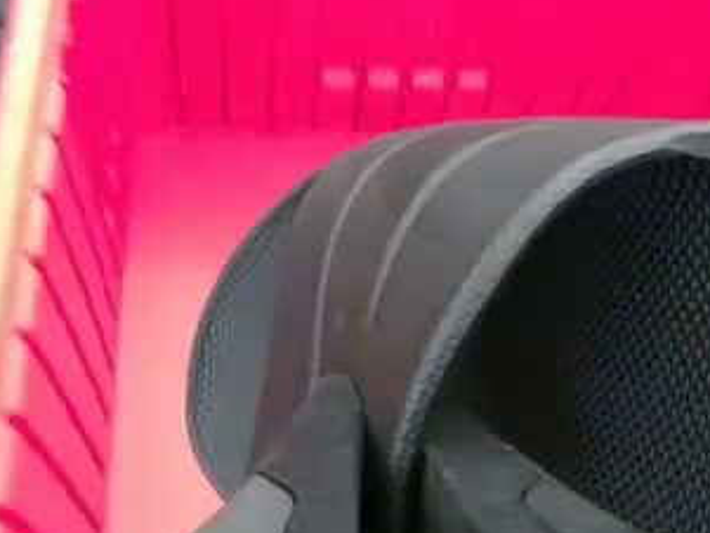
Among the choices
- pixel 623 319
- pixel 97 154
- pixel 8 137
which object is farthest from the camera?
pixel 97 154

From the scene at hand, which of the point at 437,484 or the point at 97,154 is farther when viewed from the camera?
the point at 97,154

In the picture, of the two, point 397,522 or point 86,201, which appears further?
point 86,201

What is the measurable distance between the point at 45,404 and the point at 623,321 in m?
0.23

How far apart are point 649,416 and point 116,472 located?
34.4 centimetres

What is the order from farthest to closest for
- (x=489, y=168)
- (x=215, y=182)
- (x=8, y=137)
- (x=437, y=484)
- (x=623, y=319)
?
(x=215, y=182)
(x=8, y=137)
(x=623, y=319)
(x=489, y=168)
(x=437, y=484)

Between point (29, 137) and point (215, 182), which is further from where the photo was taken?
point (215, 182)

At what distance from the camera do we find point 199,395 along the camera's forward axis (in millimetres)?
166

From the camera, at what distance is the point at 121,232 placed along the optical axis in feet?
1.56

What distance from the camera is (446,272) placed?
8.9 cm

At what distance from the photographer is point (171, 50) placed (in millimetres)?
506

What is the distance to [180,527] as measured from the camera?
41.0 centimetres

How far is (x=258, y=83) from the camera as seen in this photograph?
0.53 metres

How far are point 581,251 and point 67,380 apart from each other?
0.838 ft

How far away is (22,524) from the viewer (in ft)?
0.85

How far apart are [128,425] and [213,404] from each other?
298 mm

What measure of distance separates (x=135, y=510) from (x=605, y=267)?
341 mm

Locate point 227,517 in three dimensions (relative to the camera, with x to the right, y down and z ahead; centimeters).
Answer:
(-1.1, 2.1, 6.3)

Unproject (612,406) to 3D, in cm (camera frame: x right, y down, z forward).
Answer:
(5.0, 2.8, 15.3)

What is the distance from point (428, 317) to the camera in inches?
3.48

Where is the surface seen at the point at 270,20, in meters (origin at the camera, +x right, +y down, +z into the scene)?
(-0.057, -0.162, 0.497)

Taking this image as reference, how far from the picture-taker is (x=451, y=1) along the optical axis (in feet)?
1.65

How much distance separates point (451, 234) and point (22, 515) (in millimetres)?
229
